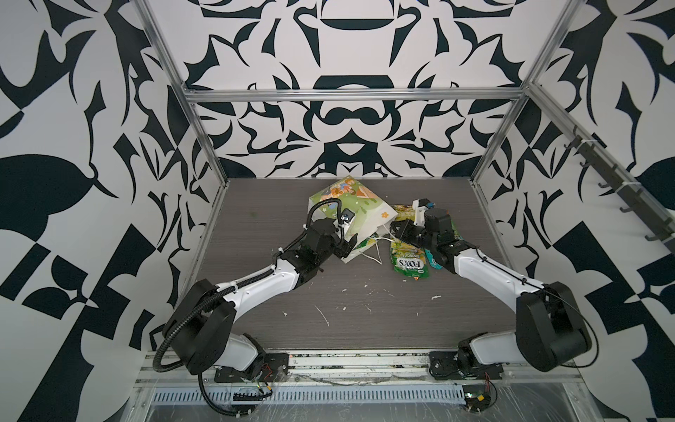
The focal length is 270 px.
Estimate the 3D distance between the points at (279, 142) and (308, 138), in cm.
12.9
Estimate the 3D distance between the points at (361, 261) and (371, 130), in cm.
53.0
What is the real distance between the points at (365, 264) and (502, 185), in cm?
66.0
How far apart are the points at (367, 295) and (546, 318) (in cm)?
53.2
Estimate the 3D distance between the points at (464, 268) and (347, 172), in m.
0.763
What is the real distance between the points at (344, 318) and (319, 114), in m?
0.744
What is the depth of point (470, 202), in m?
1.203
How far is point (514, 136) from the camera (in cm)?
102.0
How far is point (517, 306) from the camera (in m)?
0.457
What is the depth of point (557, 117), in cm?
78.4
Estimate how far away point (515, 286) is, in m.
0.486
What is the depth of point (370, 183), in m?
1.264
